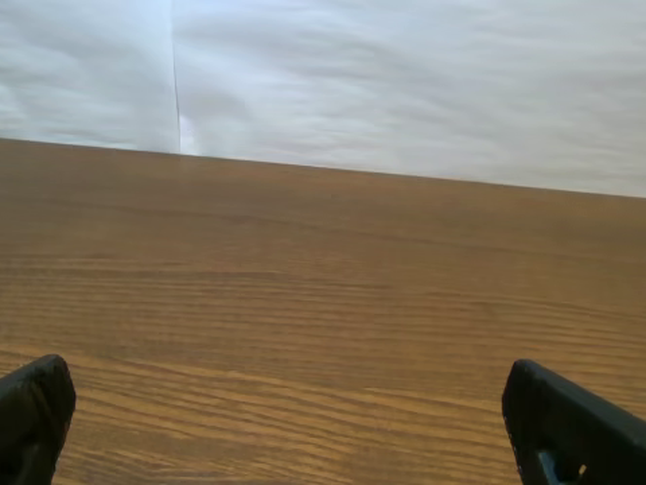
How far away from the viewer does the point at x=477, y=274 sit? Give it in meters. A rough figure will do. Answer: 0.44 m
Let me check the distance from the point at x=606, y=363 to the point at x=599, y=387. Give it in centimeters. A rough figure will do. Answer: 3 cm
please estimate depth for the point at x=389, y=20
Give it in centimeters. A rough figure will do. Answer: 53 cm
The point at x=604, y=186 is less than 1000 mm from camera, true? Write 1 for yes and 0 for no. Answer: 1
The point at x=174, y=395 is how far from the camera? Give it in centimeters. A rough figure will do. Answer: 29 cm
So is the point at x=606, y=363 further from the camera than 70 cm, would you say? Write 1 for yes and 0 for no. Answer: 0
